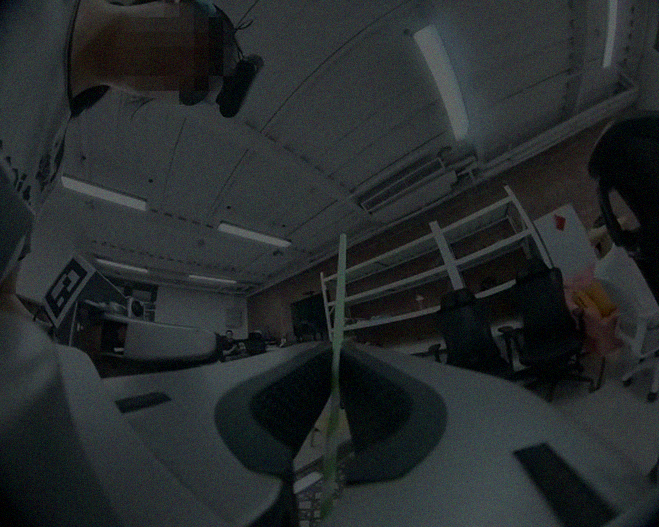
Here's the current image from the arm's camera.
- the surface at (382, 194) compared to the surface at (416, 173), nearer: The surface at (416, 173).
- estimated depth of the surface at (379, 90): 1.15 metres.
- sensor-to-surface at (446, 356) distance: 1.84 metres.
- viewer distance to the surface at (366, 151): 1.78 metres.
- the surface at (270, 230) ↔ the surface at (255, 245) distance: 0.57 metres.
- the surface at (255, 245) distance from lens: 3.29 metres.
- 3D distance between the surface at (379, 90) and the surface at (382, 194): 1.21 metres.
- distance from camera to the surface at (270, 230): 2.92 metres.
